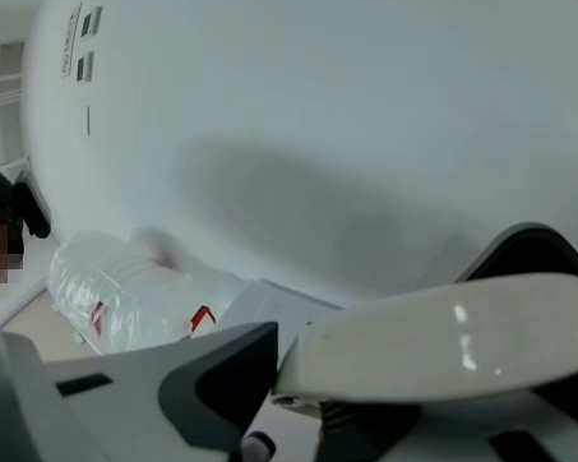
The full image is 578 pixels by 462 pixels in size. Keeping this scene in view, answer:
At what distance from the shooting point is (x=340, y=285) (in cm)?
32.6

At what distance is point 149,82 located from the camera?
0.862 ft

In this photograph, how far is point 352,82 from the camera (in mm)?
191

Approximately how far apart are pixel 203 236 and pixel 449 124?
0.450 m

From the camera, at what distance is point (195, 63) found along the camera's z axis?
0.752ft

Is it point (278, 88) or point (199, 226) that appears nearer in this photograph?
point (278, 88)

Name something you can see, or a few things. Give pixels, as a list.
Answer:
- handle (463,336)

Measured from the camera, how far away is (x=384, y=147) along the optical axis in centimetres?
21.5

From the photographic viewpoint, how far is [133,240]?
48.1 centimetres

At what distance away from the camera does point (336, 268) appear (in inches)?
12.37

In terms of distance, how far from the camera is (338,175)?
0.249m

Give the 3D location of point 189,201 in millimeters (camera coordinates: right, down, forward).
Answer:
(-197, -59, 354)

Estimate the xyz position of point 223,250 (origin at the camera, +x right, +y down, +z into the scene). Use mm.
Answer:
(-132, 40, 379)

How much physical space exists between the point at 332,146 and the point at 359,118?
4.9cm

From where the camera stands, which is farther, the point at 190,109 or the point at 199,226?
the point at 199,226

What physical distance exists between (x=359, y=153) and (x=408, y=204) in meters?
0.097

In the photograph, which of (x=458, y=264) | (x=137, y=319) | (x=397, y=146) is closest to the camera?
(x=397, y=146)

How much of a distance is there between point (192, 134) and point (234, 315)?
32.2 centimetres
